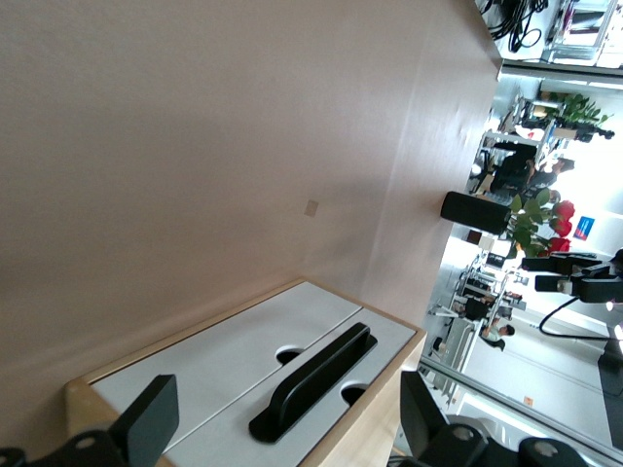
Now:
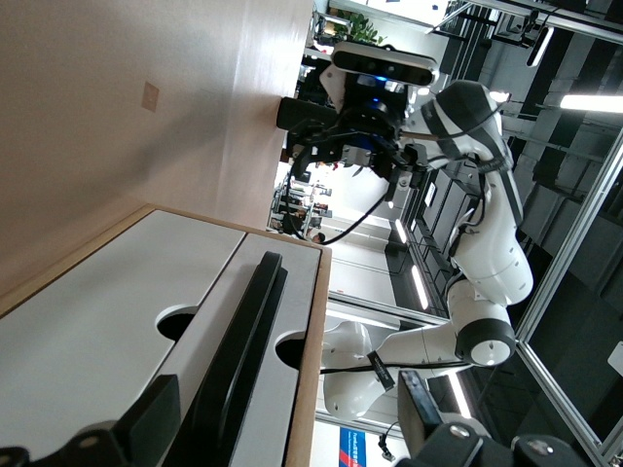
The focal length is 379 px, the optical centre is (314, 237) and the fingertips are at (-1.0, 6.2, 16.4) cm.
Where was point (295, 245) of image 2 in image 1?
[396, 324]
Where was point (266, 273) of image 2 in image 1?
[348, 336]
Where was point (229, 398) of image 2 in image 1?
[289, 399]
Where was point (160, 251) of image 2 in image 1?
[298, 309]
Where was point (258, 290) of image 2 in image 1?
[336, 345]
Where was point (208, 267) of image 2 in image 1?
[323, 325]
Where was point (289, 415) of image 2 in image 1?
[329, 428]
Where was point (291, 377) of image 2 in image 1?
[342, 408]
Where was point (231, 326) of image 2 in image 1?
[309, 361]
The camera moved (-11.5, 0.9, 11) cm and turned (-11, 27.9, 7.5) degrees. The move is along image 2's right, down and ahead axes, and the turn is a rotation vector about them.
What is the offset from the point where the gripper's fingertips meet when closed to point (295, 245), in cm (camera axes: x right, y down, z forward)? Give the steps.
Match in image 1: (396, 324)
Lens distortion: small
Corrected for the turn = (396, 324) rotated by (11, -27.9, -7.5) degrees = (214, 250)
Disparity in x = 214 − 295 = -81 px
Pixels from centre = 214 − 314 = -100 px
Depth = (focal length × move right − pixels from centre × move ahead) ÷ disparity = (379 × (-11.5) − (-100) × 11) ÷ (-81) = (-4358.5 − (-1100)) ÷ (-81) = -3258.5 ÷ (-81) = 40.2 cm
Right of the camera = (x − centre x) × depth ÷ focal length = (295 − 314) × 40.2 ÷ 379 = -2.0 cm
Down from the camera = (y − centre y) × depth ÷ focal length = (245 − 237) × 40.2 ÷ 379 = 0.8 cm
Offset = (right, down, depth) − fingertips = (-2.0, 0.8, 40.2) − (-1.0, 6.2, 16.4) = (-1.0, -5.4, 23.8) cm
Between the fingers? no
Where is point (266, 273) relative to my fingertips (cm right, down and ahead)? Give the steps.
Match in image 1: (348, 336)
Lens distortion: small
Corrected for the turn = (348, 336) rotated by (11, -27.9, -7.5) degrees = (166, 271)
Disparity in x = 166 − 266 = -100 px
Pixels from centre = 166 − 314 = -148 px
Depth = (focal length × move right − pixels from centre × move ahead) ÷ disparity = (379 × (-11.5) − (-148) × 11) ÷ (-100) = (-4358.5 − (-1628)) ÷ (-100) = -2730.5 ÷ (-100) = 27.3 cm
Right of the camera = (x − centre x) × depth ÷ focal length = (266 − 314) × 27.3 ÷ 379 = -3.5 cm
Down from the camera = (y − centre y) × depth ÷ focal length = (273 − 237) × 27.3 ÷ 379 = 2.6 cm
Offset = (right, down, depth) − fingertips = (-3.5, 2.6, 27.3) − (-1.0, 6.2, 16.4) = (-2.5, -3.6, 10.9) cm
Between the fingers? no
